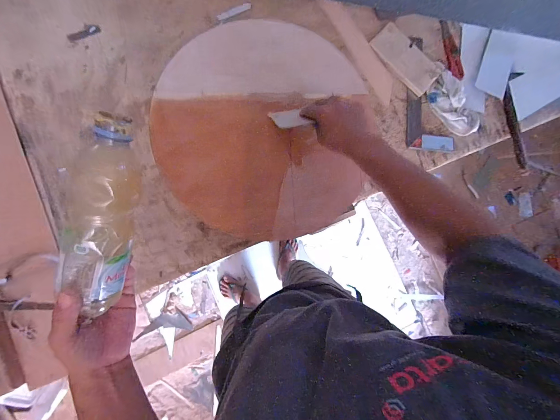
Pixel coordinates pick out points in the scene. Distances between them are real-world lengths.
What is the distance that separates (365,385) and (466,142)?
65.2 centimetres

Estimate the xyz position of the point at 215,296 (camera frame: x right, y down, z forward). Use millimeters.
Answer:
(-334, 450, 1301)

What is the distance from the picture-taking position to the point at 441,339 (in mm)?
276

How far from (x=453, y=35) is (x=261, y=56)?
0.521m

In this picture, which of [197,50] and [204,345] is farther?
[204,345]

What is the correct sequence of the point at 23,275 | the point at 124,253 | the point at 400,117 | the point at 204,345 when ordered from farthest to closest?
the point at 204,345
the point at 400,117
the point at 23,275
the point at 124,253

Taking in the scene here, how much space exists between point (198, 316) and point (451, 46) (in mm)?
1444

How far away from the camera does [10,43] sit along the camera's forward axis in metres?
0.518

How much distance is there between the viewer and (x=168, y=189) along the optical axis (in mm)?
569

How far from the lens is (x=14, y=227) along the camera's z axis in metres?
0.508

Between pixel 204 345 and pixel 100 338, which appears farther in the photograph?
pixel 204 345

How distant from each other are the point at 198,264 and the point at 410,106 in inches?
25.54

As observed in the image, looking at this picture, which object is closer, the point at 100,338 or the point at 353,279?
the point at 100,338

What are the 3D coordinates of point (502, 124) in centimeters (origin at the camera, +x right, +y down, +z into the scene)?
(58.9, -22.7, 66.5)

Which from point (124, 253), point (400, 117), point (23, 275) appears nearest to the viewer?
point (124, 253)

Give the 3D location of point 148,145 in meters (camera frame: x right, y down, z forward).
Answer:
(-0.290, -0.141, 0.553)

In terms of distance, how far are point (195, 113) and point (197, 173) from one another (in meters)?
0.127

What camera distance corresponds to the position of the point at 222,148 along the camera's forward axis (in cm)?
56.2

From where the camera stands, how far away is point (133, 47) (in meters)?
0.564

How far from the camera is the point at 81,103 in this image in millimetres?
549

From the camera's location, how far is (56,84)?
539 millimetres

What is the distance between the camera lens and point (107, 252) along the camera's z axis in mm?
267

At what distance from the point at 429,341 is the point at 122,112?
2.290ft
